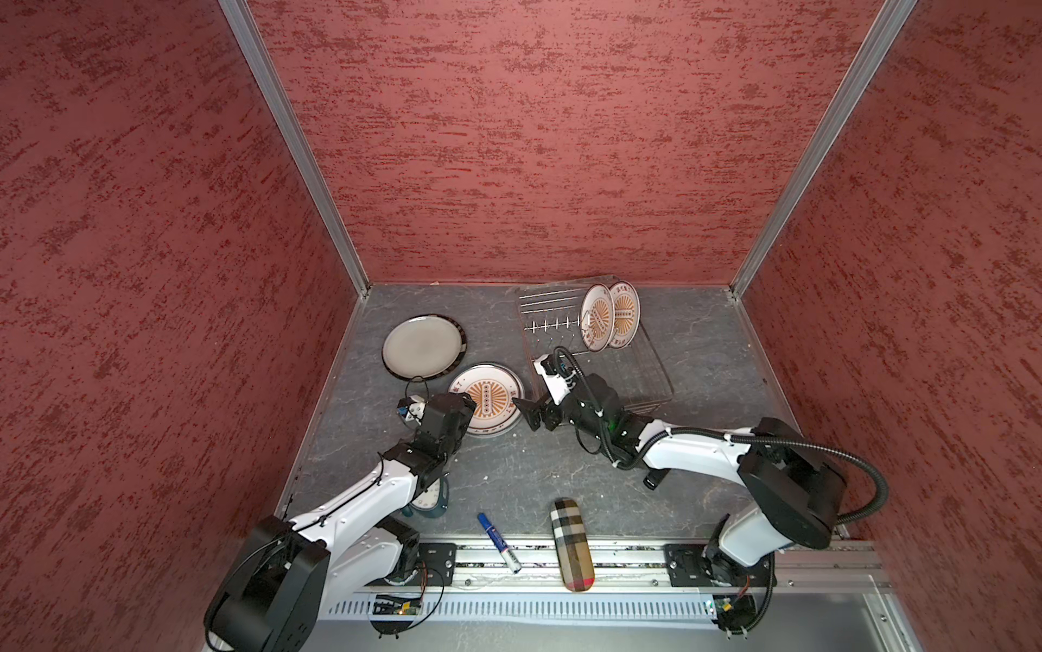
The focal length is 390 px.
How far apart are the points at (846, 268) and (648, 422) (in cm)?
60.7
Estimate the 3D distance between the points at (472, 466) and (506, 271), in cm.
61.3
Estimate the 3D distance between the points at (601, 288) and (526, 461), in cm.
46.6
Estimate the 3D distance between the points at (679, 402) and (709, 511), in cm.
25.5
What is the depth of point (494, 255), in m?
1.188
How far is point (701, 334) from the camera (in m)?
1.145
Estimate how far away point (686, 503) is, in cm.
83.6
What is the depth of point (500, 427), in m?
0.906
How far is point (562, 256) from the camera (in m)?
1.196
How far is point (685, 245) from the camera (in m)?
1.170
